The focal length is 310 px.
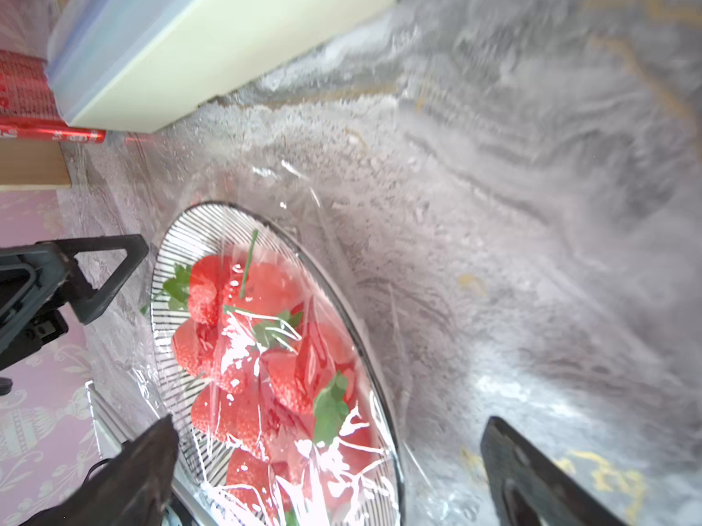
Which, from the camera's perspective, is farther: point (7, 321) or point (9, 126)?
point (9, 126)

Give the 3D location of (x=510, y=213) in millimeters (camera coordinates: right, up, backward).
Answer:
(54, 16, -113)

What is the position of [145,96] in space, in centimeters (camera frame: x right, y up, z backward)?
(-12.1, 9.1, -17.1)

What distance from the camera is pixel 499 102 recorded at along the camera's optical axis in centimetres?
10.8

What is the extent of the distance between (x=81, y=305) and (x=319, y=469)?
226 millimetres

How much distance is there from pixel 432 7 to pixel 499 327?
11.1cm

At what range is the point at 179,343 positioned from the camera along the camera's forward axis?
17.4 centimetres

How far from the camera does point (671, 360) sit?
9.7 centimetres

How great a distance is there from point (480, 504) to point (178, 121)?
0.283 metres

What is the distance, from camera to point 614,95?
0.093 m

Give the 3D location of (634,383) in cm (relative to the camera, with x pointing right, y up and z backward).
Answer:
(8.5, -3.4, -10.2)

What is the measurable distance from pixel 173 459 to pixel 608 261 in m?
0.143

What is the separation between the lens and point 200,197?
0.225m

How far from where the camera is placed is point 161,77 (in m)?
0.151

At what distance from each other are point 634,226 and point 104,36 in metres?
0.222

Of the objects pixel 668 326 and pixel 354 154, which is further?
pixel 354 154

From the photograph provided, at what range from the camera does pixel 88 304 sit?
8.90 inches

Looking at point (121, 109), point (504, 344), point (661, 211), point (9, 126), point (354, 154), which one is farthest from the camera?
point (9, 126)

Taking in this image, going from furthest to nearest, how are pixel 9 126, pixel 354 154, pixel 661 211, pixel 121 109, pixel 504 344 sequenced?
1. pixel 9 126
2. pixel 121 109
3. pixel 354 154
4. pixel 504 344
5. pixel 661 211

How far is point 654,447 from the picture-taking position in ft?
0.337

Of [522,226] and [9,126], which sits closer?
[522,226]

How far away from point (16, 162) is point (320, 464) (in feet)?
1.773

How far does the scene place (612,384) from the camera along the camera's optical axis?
0.106 m
